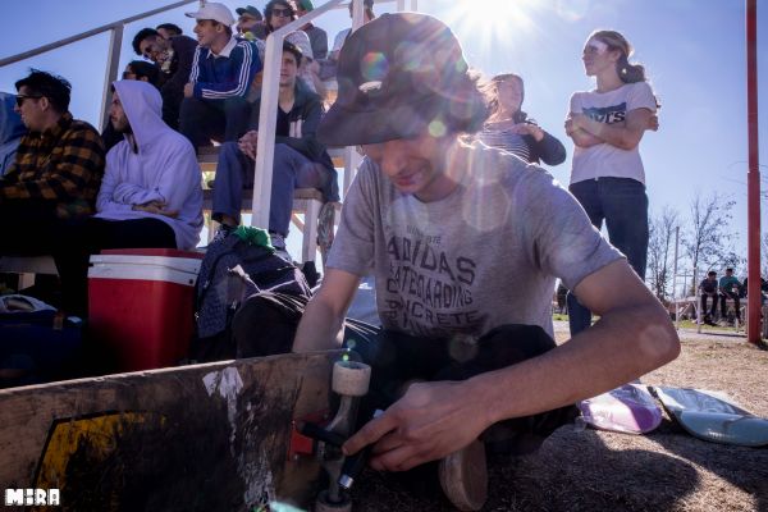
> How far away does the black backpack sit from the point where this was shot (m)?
Approx. 2.58 m
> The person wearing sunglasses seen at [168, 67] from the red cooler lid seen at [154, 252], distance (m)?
Approx. 2.40 m
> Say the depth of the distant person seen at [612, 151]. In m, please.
Approx. 3.22 m
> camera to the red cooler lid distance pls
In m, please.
Approx. 2.60 m
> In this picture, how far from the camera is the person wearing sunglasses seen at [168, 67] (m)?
Approx. 4.58 m
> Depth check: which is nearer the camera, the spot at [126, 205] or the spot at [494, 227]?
The spot at [494, 227]
